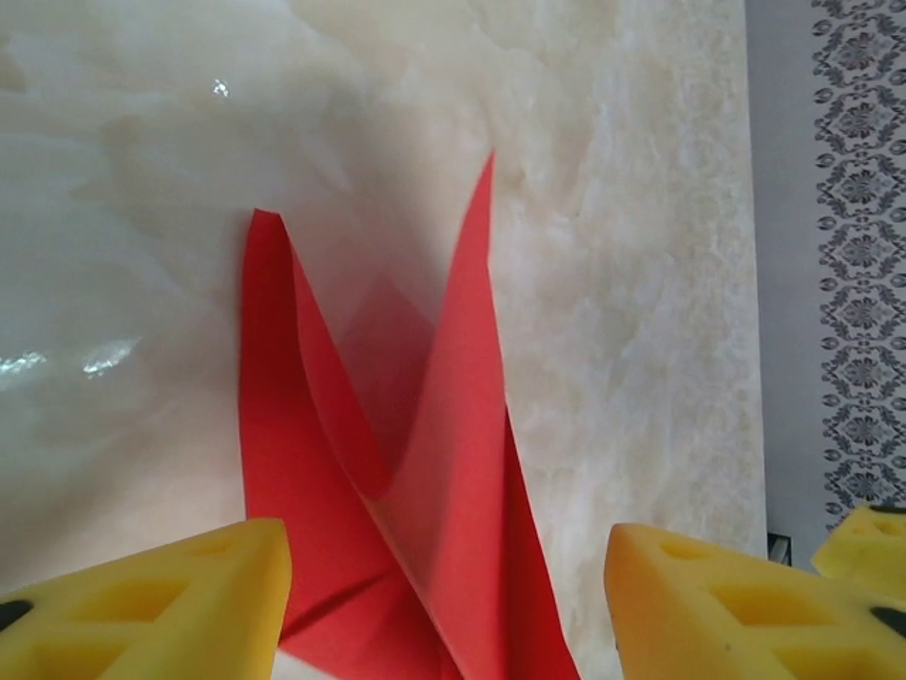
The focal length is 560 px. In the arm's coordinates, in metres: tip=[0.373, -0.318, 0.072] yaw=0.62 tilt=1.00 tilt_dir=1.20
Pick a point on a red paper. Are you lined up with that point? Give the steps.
Red paper: pixel (375, 591)
Going straight down, the gripper lands at: (266, 498)
Offset right in the picture ≈ 0.034 m
Offset up in the picture ≈ -0.032 m
Picture right, in the arm's axes = (cos(yaw), sin(yaw)) = (cos(0.62), sin(0.62)) = (0.814, 0.581)
Picture up, in the arm's axes = (-sin(yaw), cos(yaw)) = (-0.581, 0.814)
Move = offset right · picture right + offset up · picture up = 0.034 · (0.814, 0.581) + (-0.032) · (-0.581, 0.814) = (0.046, -0.006) m
Goal = tip + move = (0.373, -0.318) + (0.046, -0.006) = (0.419, -0.324) m
Distance to move = √(0.046² + (-0.006)²) = 0.046 m
Lined up (within 0.02 m)? 0.046 ≥ 0.02, so no
